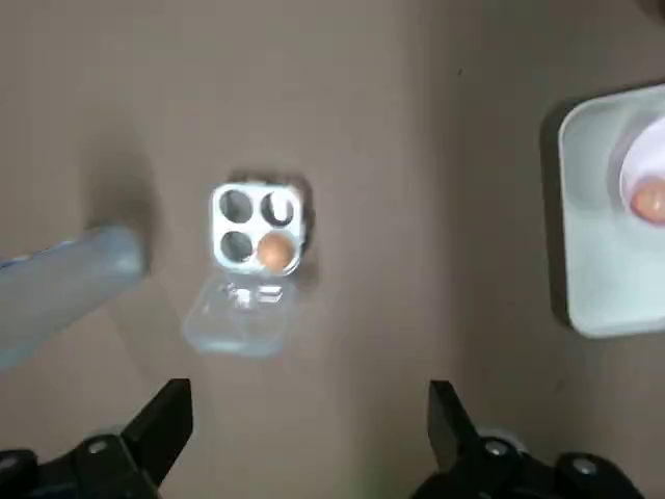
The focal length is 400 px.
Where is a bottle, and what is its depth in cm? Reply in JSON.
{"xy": [52, 286], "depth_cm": 37.9}
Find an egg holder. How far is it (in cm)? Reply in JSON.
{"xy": [247, 210], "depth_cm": 47.1}
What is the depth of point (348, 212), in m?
0.47
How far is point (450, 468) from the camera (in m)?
0.10
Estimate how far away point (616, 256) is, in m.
0.45
